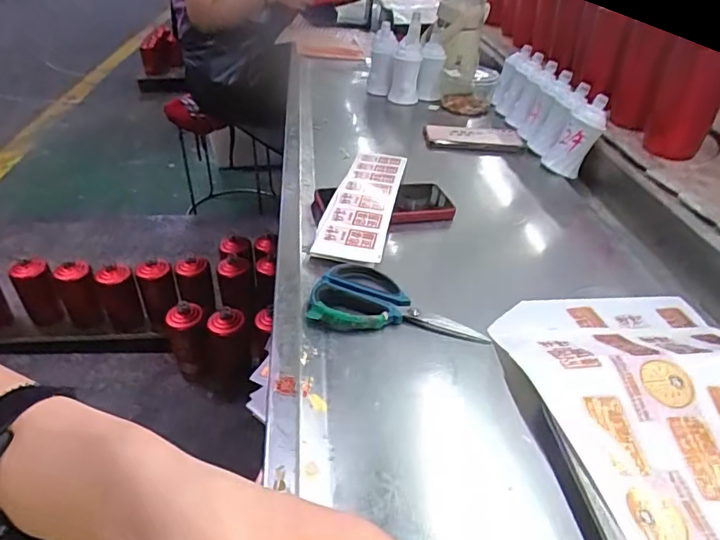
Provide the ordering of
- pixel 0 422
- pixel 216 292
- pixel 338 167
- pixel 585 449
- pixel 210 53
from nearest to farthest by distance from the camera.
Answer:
1. pixel 0 422
2. pixel 585 449
3. pixel 338 167
4. pixel 216 292
5. pixel 210 53

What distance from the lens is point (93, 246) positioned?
1655mm

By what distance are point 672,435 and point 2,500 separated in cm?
41.3

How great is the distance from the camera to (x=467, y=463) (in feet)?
1.191

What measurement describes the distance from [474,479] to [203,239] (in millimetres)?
1391

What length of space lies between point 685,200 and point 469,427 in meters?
0.487

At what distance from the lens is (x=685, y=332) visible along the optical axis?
501 mm

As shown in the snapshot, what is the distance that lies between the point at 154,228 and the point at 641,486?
162.4 cm

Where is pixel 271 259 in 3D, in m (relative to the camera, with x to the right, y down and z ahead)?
(-0.216, -0.026, 1.270)

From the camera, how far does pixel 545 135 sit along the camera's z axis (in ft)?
2.840

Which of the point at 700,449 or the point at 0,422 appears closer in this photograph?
the point at 0,422

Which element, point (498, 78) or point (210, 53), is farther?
point (210, 53)

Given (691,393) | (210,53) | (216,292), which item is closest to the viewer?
(691,393)

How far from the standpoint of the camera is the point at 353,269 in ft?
1.765

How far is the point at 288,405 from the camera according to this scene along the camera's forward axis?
0.391m

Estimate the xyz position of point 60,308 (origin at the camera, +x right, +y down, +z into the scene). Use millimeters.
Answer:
(-755, 98, 1310)

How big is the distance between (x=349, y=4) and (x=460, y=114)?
0.773 meters

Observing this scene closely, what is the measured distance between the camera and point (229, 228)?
1.575 metres

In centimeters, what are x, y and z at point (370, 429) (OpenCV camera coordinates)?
(0.8, 11.8, 38.5)

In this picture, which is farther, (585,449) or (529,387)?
(529,387)

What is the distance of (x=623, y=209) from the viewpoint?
2.416ft

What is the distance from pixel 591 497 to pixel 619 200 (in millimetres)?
538

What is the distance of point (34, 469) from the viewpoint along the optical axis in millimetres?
230
